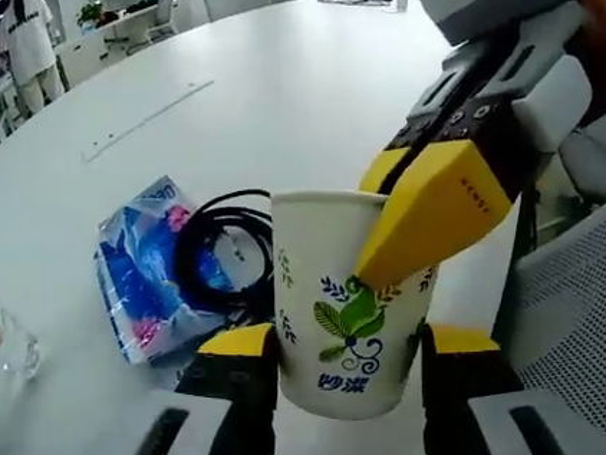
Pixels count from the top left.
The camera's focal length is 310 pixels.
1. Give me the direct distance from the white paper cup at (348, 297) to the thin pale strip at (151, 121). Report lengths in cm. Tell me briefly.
approx 50.0 centimetres
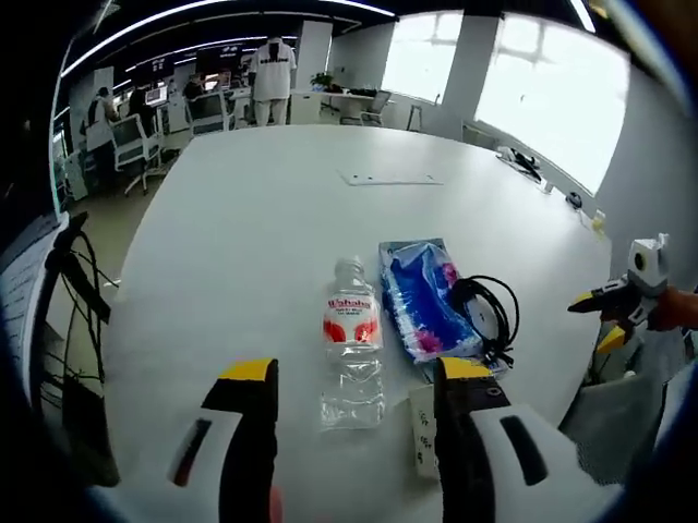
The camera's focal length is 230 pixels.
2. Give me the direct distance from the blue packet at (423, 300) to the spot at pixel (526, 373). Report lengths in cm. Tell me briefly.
approx 18.4 centimetres
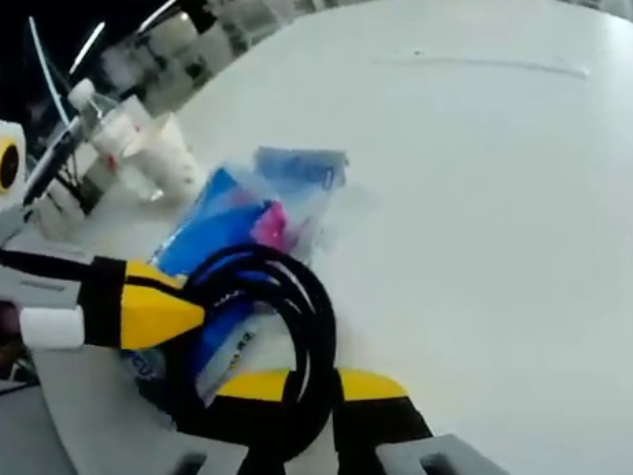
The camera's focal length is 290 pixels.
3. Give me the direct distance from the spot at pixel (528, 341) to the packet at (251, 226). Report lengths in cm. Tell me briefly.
approx 17.4 centimetres
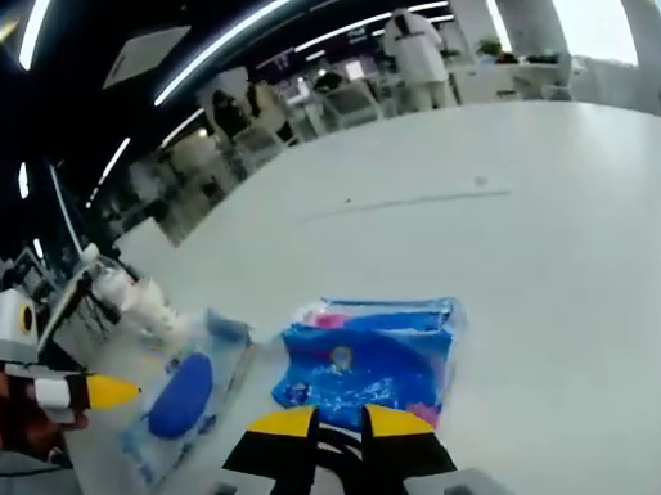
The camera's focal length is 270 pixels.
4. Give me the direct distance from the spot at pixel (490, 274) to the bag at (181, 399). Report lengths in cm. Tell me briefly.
approx 31.6 centimetres
